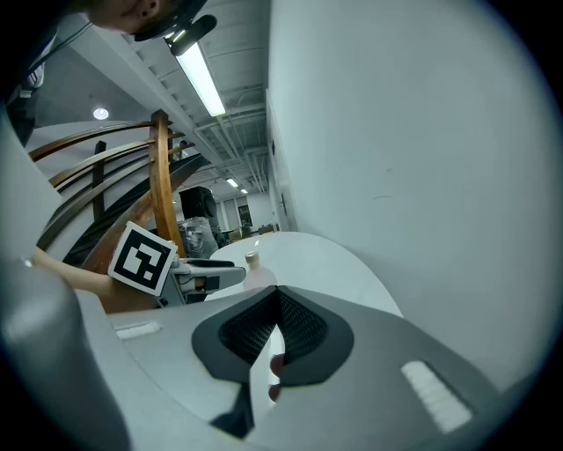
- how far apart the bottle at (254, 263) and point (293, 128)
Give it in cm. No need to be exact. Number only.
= 75
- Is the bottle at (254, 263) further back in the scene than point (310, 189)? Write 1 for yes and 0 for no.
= 0
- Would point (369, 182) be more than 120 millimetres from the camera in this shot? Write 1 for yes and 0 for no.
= 1
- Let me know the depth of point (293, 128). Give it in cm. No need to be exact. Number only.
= 66
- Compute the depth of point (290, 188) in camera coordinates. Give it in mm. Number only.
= 1087
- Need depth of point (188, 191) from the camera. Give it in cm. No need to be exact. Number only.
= 215
